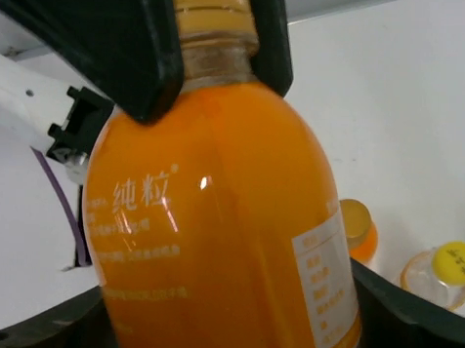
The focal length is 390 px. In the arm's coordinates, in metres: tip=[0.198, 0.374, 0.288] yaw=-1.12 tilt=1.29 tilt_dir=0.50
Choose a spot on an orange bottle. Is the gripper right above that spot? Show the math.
Orange bottle: pixel (224, 263)
Spot straight below the gripper: (242, 267)
Gap right in the image ≈ 0.011 m, after correcting for the viewing angle (in raw pixels, the point is left of the landing spot)
Gap up in the image ≈ -0.023 m
Image right, in the arm's axes = (cos(yaw), sin(yaw)) = (cos(-1.12), sin(-1.12)) = (0.436, -0.900)
Image up, in the arm's axes = (-sin(yaw), cos(yaw)) = (0.900, 0.436)
Move = gap right * image right + gap up * image up = 0.011 * (0.436, -0.900) + (-0.023) * (0.900, 0.436) = (-0.016, -0.020) m
Goal = tip + move = (0.198, 0.374) + (-0.016, -0.020) = (0.182, 0.354) m
Distance to move = sqrt((-0.016)^2 + (-0.020)^2) = 0.026 m
Lined up (within 0.02 m)? 0.026 >= 0.02, so no
